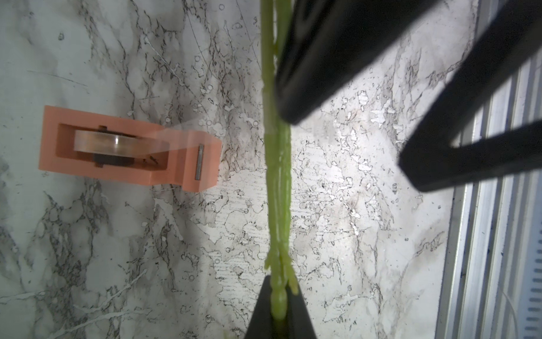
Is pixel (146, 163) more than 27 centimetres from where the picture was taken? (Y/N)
N

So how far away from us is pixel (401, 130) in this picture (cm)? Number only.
21.0

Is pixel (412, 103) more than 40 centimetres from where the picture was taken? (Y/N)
N

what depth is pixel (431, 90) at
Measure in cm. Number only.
21.2

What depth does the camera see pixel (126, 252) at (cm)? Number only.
19.4

